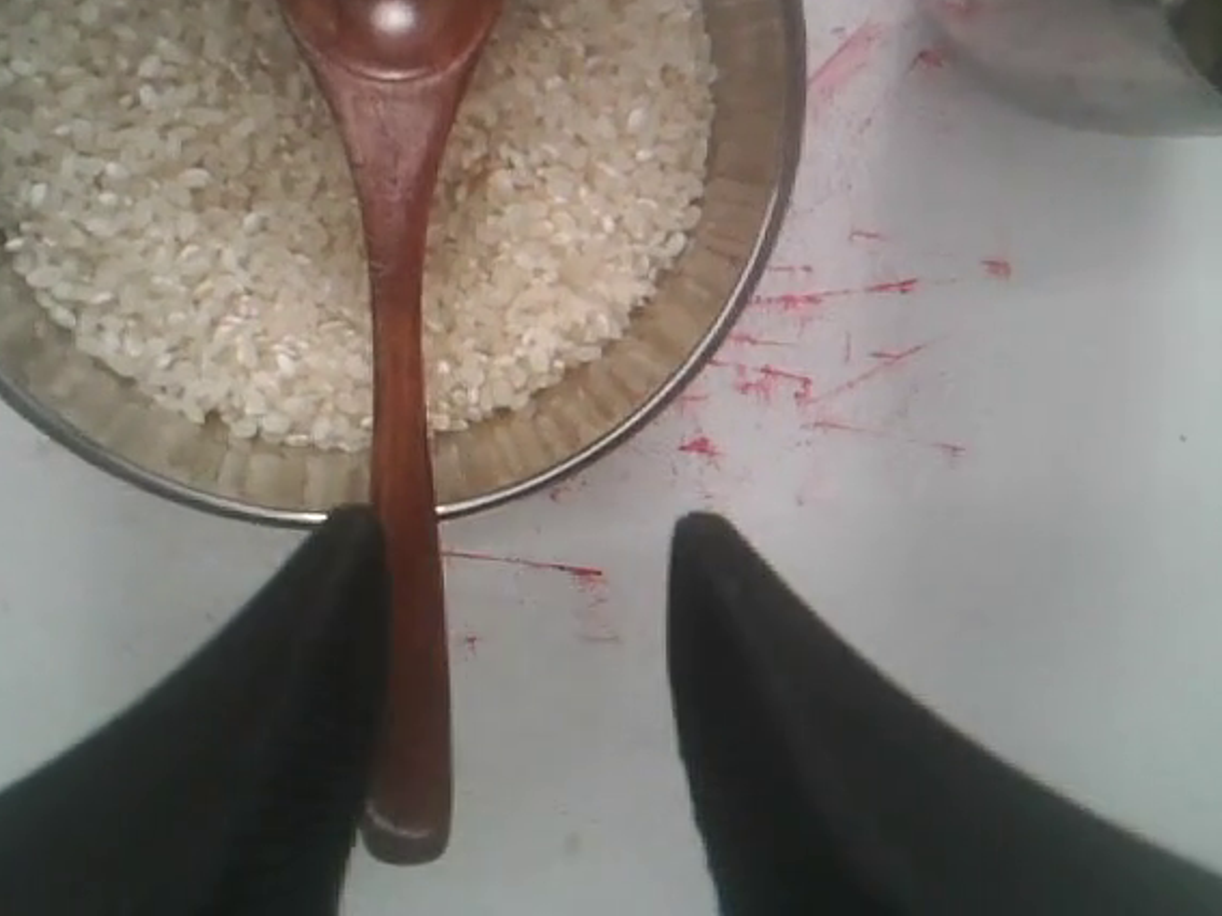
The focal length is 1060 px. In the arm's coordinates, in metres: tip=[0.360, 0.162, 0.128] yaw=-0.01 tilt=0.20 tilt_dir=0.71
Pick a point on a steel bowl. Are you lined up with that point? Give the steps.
Steel bowl: pixel (699, 292)
Spot straight below the gripper: (459, 429)
Offset right in the picture ≈ 0.040 m
Offset up in the picture ≈ 0.027 m
Picture right, in the arm's axes = (cos(yaw), sin(yaw)) = (cos(-0.01), sin(-0.01)) = (1.000, -0.010)
Picture up, in the arm's axes = (-sin(yaw), cos(yaw)) = (0.010, 1.000)
Move = offset right × picture right + offset up × picture up = 0.040 × (1.000, -0.010) + 0.027 × (0.010, 1.000) = (0.040, 0.027) m
New position = tip + move = (0.360, 0.162) + (0.040, 0.027) = (0.400, 0.189) m
Length of the move = √(0.040² + 0.027²) = 0.048 m
Lined up (within 0.02 m)? 0.048 ≥ 0.02, so no
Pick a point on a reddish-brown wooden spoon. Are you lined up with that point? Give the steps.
Reddish-brown wooden spoon: pixel (399, 311)
Spot straight below the gripper: (459, 429)
Offset right in the picture ≈ -0.012 m
Offset up in the picture ≈ 0.025 m
Picture right, in the arm's axes = (cos(yaw), sin(yaw)) = (cos(-0.01), sin(-0.01)) = (1.000, -0.010)
Picture up, in the arm's axes = (-sin(yaw), cos(yaw)) = (0.010, 1.000)
Move = offset right × picture right + offset up × picture up = -0.012 × (1.000, -0.010) + 0.025 × (0.010, 1.000) = (-0.012, 0.025) m
New position = tip + move = (0.360, 0.162) + (-0.012, 0.025) = (0.348, 0.187) m
Length of the move = √((-0.012)² + 0.025²) = 0.028 m
Lined up (within 0.02 m)? 0.028 ≥ 0.02, so no
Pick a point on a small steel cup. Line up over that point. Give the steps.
Small steel cup: pixel (1072, 14)
Spot straight below the gripper: (459, 429)
Offset right in the picture ≈ 0.103 m
Offset up in the picture ≈ 0.075 m
Picture right, in the arm's axes = (cos(yaw), sin(yaw)) = (cos(-0.01), sin(-0.01)) = (1.000, -0.010)
Picture up, in the arm's axes = (-sin(yaw), cos(yaw)) = (0.010, 1.000)
Move = offset right × picture right + offset up × picture up = 0.103 × (1.000, -0.010) + 0.075 × (0.010, 1.000) = (0.104, 0.074) m
New position = tip + move = (0.360, 0.162) + (0.104, 0.074) = (0.464, 0.236) m
Length of the move = √(0.104² + 0.074²) = 0.128 m
Lined up already (within 0.02 m)? 0.128 ≥ 0.02, so no
